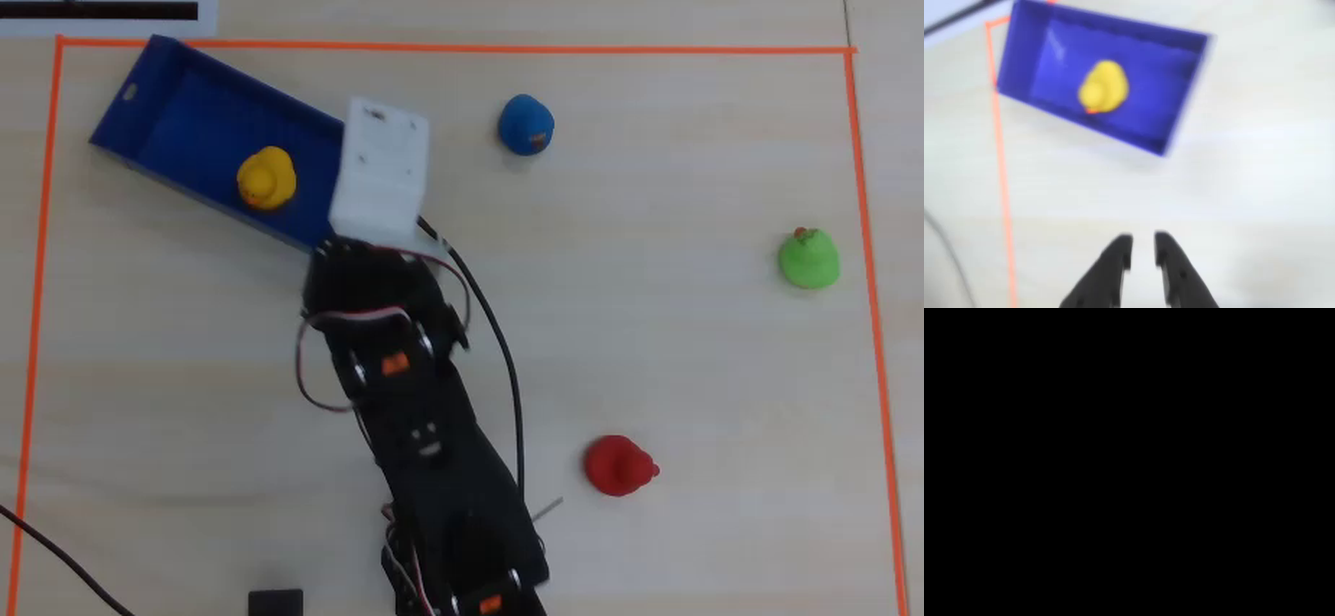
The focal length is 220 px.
Q1. What's the depth of the spot at pixel 1239,63 in this frame?
A1. Around 0.245 metres

Q2. Is the separation between the spot at pixel 1036,220 and the camera under 0.7 metres?
A2. Yes

Q3. Tell me the distance from the viewpoint to the spot at pixel 1278,85.
A3. Around 0.230 metres

Q4. Along the optical axis, what's the offset from the spot at pixel 1158,209 to the spot at pixel 998,174?
A4. Around 0.094 metres

Q5. Camera-to-spot at pixel 1149,234 range?
A5. Around 0.262 metres

Q6. how far is it the spot at pixel 1036,220 to the spot at pixel 1158,209
A6. Around 0.179 metres

Q7. what is distance of the spot at pixel 1262,164 to the camera
A7. Around 0.228 metres

